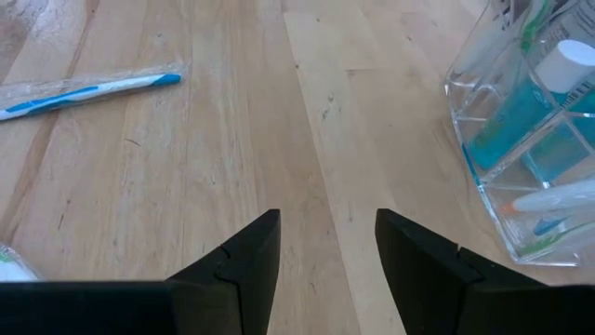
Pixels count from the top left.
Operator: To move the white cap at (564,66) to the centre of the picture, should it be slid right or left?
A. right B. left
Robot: B
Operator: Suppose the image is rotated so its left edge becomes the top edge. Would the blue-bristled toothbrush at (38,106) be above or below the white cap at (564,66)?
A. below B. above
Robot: B
